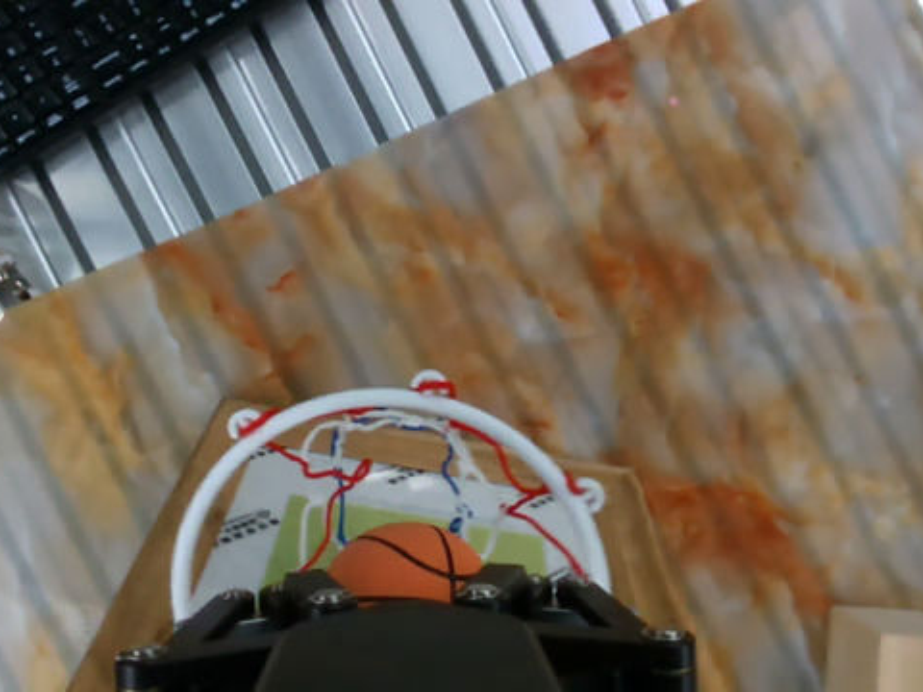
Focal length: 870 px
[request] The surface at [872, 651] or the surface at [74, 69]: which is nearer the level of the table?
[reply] The surface at [74, 69].
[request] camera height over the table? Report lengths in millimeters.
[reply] 539 millimetres.
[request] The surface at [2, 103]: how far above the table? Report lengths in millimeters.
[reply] 21 millimetres.
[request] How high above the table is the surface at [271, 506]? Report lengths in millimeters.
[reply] 82 millimetres.
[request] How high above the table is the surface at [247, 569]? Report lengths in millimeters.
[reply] 126 millimetres.
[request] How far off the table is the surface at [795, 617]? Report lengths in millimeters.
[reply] 0 millimetres.
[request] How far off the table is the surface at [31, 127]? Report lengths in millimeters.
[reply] 20 millimetres.
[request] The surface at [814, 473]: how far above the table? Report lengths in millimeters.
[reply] 0 millimetres.
